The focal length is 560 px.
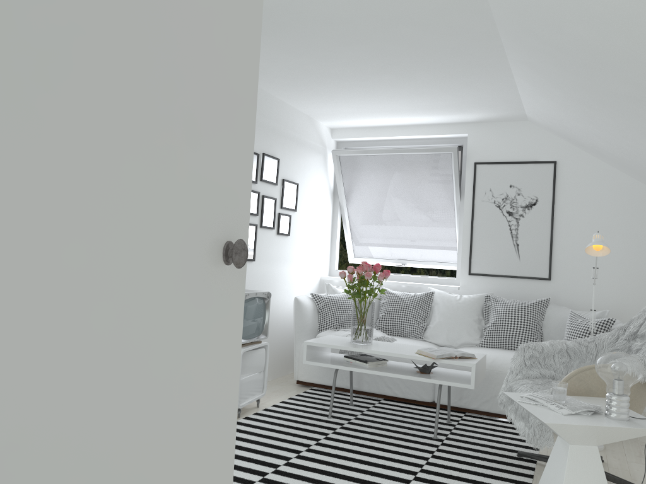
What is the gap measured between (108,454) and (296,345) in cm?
429

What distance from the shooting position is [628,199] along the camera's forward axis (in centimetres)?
477

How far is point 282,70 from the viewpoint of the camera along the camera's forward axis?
415cm

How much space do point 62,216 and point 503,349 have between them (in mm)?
4437

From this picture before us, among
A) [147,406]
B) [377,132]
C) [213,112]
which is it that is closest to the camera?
[147,406]

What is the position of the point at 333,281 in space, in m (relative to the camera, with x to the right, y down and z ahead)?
(0.11, 0.41, 5.87)

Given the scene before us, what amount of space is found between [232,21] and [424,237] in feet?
17.3

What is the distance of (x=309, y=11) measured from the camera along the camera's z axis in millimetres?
3116

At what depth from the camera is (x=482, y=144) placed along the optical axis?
5300 mm

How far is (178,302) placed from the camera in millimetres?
691

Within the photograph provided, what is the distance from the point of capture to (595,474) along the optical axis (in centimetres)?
240

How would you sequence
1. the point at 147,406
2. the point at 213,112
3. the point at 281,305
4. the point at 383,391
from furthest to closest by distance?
the point at 281,305
the point at 383,391
the point at 213,112
the point at 147,406

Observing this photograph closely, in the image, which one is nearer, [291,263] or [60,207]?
[60,207]

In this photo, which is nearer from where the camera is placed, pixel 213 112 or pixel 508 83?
pixel 213 112

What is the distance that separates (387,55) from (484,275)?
2.42 m

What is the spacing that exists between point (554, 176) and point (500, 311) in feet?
4.43

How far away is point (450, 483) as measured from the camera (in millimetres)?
2882

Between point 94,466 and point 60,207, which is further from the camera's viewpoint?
point 94,466

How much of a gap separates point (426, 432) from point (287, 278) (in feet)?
6.62

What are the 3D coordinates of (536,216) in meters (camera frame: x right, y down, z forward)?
(1.93, -0.23, 5.06)

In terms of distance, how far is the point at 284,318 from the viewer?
16.9ft

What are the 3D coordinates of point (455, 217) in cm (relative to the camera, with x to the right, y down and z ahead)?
(133, -24, 562)

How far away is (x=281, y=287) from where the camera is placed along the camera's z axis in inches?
200
